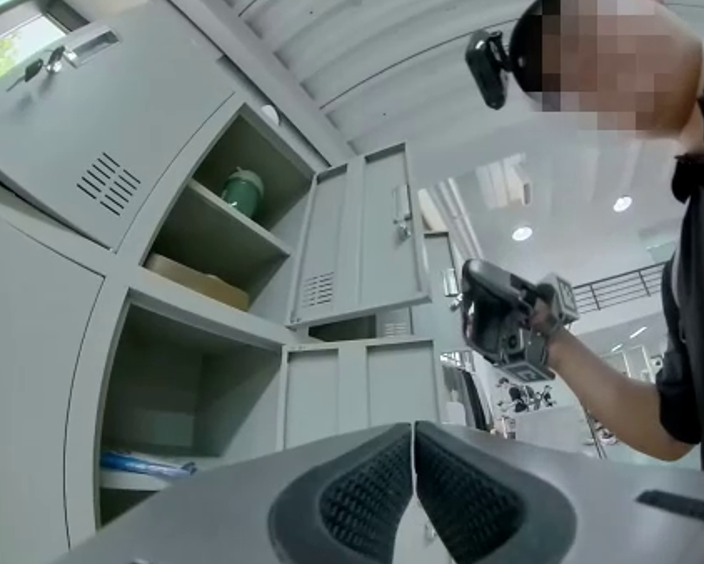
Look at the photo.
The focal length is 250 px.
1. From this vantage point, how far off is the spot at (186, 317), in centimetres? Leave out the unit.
32.2
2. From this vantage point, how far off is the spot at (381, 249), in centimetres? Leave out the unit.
43.1
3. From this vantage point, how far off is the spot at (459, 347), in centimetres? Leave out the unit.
61.6
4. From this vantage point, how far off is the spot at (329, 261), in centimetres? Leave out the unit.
48.3
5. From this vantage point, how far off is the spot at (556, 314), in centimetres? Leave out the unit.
25.4
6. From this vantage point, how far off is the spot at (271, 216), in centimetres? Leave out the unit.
74.4
